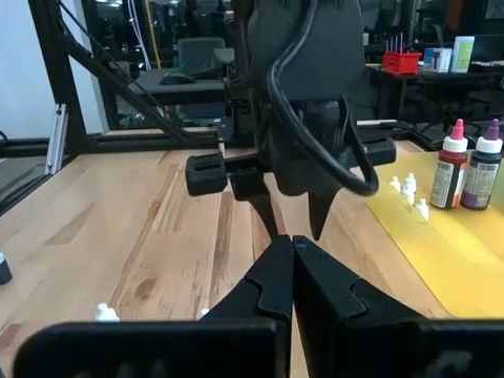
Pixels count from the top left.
If the frame stays fixed, which way must the picture move to put the yellow tray near (x=492, y=276) in the centre, right or left?
left

From the middle of the image, which direction, left or right, should a sideways sweep go so that it reaches the border having never met the yellow tray near (x=492, y=276)?
left

